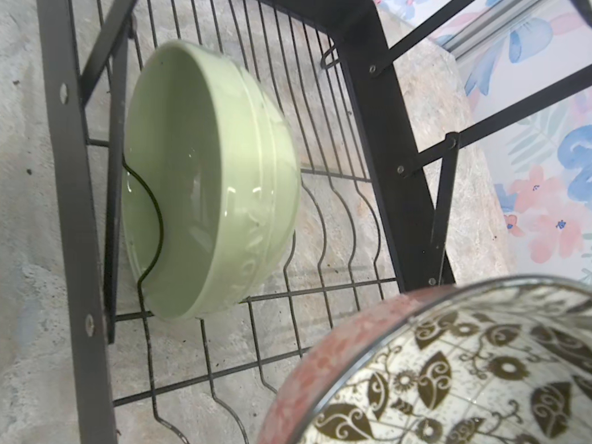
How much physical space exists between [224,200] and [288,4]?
0.289 meters

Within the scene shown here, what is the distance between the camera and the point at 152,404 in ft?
0.641

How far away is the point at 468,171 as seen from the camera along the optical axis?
2.043 ft

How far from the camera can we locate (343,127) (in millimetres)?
416

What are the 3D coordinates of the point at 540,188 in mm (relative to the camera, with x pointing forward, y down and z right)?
(686, -45, 391)

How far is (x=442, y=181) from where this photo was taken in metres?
0.328

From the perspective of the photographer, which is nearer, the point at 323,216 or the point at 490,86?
the point at 323,216

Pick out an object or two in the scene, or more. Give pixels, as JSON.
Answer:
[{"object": "pale green bowl", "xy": [215, 182]}]

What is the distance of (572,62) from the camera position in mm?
670

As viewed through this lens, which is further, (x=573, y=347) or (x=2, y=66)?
(x=2, y=66)

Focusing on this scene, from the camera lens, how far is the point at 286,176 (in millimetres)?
153

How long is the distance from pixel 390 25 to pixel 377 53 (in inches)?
9.59

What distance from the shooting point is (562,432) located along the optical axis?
12.5 cm

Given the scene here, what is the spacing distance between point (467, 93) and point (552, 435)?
0.742 metres

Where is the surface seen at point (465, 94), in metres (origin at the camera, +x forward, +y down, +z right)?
(0.779, -0.213, 0.305)

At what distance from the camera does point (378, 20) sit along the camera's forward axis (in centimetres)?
38.4

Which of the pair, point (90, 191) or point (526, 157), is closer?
point (90, 191)

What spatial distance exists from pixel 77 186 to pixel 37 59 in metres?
0.120
